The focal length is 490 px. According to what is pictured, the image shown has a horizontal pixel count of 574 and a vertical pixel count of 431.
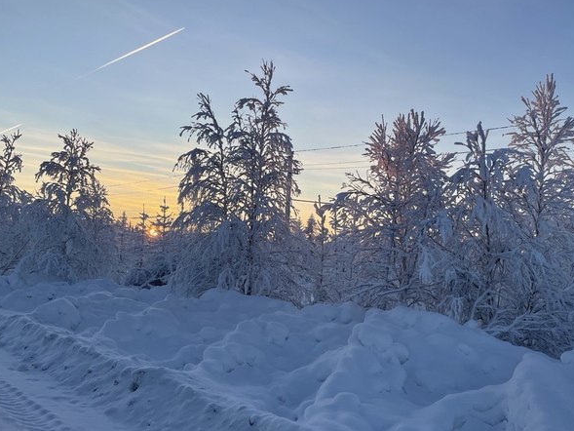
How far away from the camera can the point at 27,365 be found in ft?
28.1

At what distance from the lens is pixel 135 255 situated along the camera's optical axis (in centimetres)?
4612

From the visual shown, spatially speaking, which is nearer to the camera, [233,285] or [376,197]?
[376,197]

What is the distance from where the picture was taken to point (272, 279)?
46.3 feet

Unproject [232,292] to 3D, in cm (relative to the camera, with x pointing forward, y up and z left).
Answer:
(1310, -202, 143)

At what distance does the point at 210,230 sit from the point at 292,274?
109 inches

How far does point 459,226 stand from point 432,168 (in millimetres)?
1660

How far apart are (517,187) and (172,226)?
942cm

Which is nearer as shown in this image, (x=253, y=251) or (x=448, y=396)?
(x=448, y=396)

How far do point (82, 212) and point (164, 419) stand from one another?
18.2m

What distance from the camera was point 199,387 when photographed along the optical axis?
256 inches

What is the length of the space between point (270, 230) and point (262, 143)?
2584 mm

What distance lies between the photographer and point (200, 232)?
14.4 m

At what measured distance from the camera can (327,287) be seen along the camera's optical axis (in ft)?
50.6

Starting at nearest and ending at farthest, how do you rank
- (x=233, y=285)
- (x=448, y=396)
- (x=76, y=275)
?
1. (x=448, y=396)
2. (x=233, y=285)
3. (x=76, y=275)

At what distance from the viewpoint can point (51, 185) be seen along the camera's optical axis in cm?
2124

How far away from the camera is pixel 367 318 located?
896 centimetres

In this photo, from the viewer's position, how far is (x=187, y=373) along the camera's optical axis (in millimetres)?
7215

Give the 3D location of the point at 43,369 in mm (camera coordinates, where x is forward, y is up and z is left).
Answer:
(8342, -2527, 4004)

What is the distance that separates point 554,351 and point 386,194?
4727 mm

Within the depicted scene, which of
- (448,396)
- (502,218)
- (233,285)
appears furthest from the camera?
(233,285)

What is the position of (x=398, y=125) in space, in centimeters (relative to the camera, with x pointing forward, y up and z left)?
(1158, 214, -264)

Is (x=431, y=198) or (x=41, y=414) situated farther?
(x=431, y=198)
